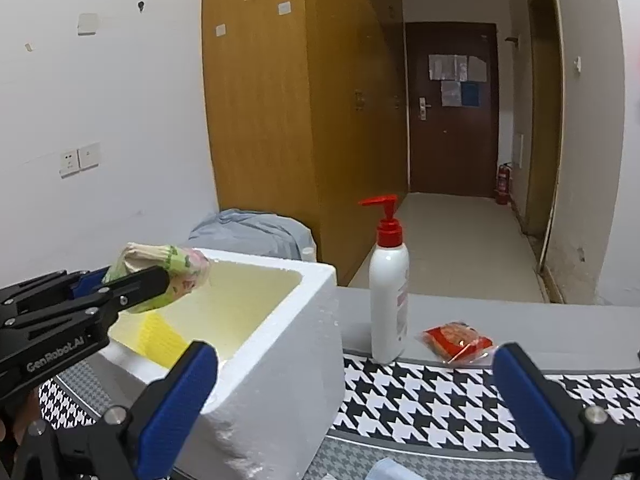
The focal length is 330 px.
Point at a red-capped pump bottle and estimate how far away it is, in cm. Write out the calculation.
Pixel: (391, 262)
Opposite edges: (369, 280), (408, 277)
Apparent size = √((408 - 369)² + (280 - 277)²) = 39 px
Real size ≈ 4.4 cm
Distance from the camera = focal length · real size / apparent size = 330 · 4.4 / 39 = 37.2 cm
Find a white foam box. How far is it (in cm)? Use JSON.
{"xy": [238, 460], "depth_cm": 16.5}
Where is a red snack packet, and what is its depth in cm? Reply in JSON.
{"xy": [456, 343], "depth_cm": 38.1}
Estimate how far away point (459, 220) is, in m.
2.976
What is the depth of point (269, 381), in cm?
19.0
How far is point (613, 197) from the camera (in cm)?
98.4
